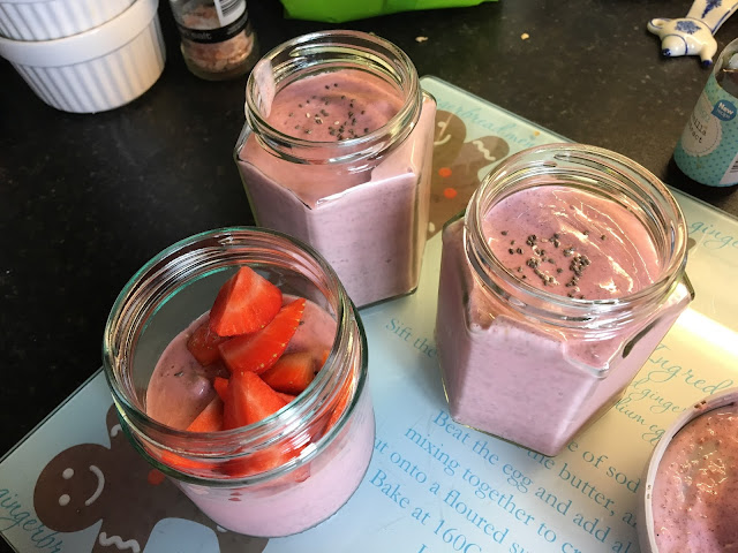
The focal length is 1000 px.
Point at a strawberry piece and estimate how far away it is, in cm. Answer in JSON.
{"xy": [253, 411], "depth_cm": 28.6}
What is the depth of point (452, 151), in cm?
41.6
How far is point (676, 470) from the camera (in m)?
0.31
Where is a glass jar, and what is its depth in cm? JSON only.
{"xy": [556, 292], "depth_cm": 30.2}
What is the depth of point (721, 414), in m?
0.32
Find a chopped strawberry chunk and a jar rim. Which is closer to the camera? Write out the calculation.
Chopped strawberry chunk: pixel (263, 342), depth ≈ 30.7 cm
Jar rim: pixel (239, 437), depth ≈ 27.3 cm
Compare the depths: 27.3 < 30.7
Closer: jar rim
